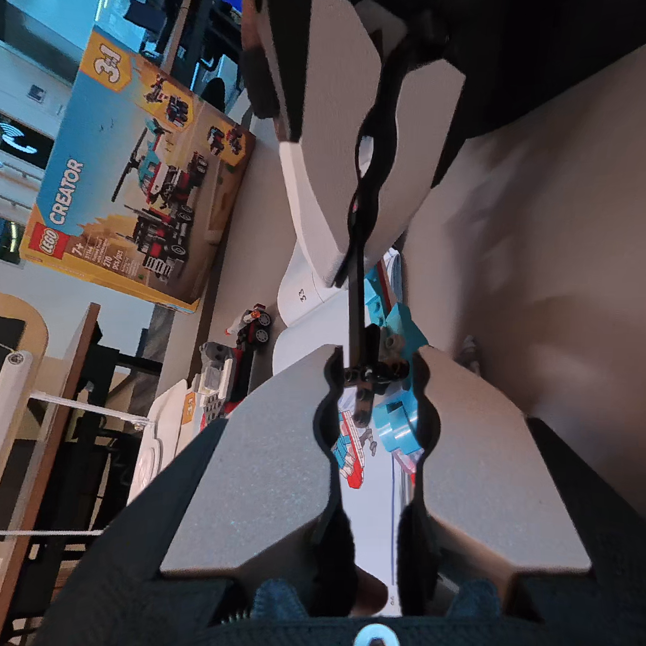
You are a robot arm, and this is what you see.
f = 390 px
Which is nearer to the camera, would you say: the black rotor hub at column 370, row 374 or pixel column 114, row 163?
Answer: The black rotor hub at column 370, row 374, it seems.
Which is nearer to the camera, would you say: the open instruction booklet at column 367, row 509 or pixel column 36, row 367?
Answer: The open instruction booklet at column 367, row 509, it seems.
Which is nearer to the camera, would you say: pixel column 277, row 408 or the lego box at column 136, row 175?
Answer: Pixel column 277, row 408, it seems.
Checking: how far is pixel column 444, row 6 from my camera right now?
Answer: About 14.3 centimetres from the camera.
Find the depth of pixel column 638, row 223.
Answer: That's 13.3 centimetres.
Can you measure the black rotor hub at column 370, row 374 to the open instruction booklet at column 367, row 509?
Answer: It's about 9.3 centimetres.
